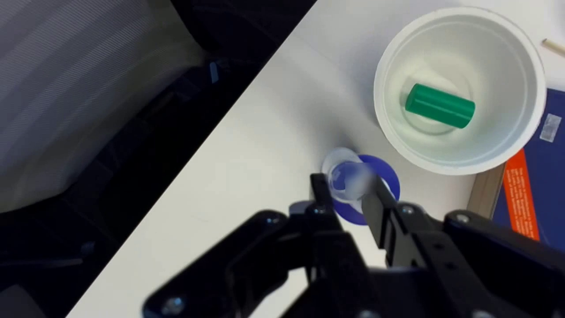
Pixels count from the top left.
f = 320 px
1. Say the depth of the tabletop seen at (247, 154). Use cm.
37.7 centimetres
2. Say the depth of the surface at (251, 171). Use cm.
37.7 centimetres
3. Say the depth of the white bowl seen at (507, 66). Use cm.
32.4 centimetres
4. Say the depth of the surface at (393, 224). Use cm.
12.3 centimetres
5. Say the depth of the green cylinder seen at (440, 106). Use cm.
33.3 centimetres
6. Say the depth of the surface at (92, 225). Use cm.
119.8 centimetres
